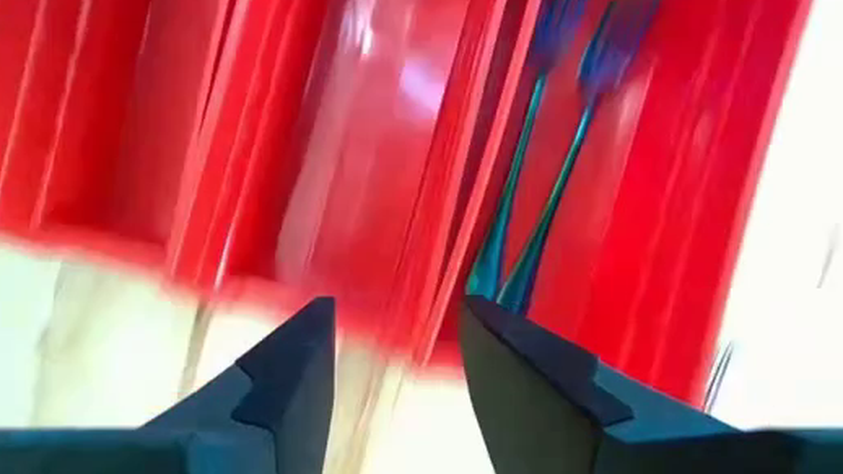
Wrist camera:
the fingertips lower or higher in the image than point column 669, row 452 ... Higher
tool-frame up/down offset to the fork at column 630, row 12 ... 2.6 inches up
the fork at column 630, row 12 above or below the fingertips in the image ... Above
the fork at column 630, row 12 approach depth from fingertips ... 7.8 inches
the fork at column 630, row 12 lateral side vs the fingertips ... Right
